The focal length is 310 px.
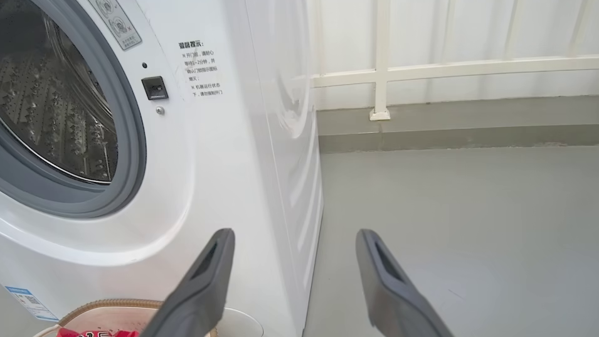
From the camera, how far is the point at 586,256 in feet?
2.09

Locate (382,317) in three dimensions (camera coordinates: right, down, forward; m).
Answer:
(0.023, 0.041, 0.081)

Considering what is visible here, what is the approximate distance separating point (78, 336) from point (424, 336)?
0.51 metres

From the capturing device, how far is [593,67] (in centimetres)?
105.5

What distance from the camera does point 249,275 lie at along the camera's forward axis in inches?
16.25

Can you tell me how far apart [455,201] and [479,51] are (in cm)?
58.0

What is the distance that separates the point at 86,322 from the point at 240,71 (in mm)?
514

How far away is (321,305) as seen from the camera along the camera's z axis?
23.83 inches

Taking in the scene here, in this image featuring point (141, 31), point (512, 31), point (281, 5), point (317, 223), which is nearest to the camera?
point (141, 31)

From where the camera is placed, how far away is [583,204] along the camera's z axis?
780 millimetres

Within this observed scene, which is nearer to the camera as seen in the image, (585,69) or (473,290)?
(473,290)

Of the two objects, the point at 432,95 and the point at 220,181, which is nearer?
the point at 220,181

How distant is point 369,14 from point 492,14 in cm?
38.6

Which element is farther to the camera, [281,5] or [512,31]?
[512,31]

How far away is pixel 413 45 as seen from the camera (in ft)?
3.79

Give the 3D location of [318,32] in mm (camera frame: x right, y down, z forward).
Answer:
(62, -468, 1156)

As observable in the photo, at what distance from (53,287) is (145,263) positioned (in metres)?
0.26

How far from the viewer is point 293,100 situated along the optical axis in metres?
0.50

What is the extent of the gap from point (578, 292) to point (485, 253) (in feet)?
0.56

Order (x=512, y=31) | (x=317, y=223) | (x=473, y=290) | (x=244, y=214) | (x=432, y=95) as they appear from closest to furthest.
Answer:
(x=244, y=214) < (x=473, y=290) < (x=317, y=223) < (x=512, y=31) < (x=432, y=95)

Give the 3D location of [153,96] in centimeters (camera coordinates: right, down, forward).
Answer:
(-15.1, -7.4, 32.2)

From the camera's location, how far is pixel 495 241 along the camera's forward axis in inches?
27.90

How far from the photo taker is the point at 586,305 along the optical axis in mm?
537
